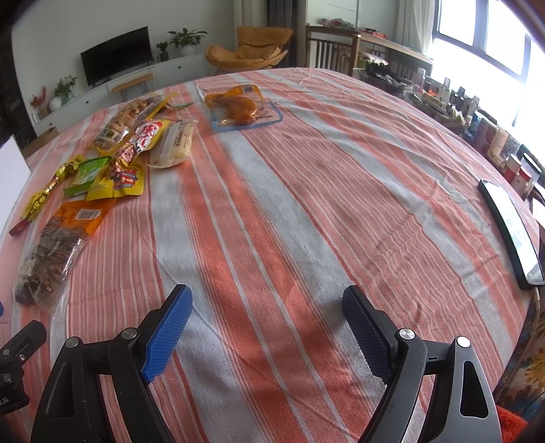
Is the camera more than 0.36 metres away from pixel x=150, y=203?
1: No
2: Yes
1

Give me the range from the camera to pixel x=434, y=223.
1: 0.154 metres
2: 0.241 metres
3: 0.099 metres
1

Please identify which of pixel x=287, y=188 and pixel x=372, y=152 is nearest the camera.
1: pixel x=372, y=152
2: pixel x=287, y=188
2

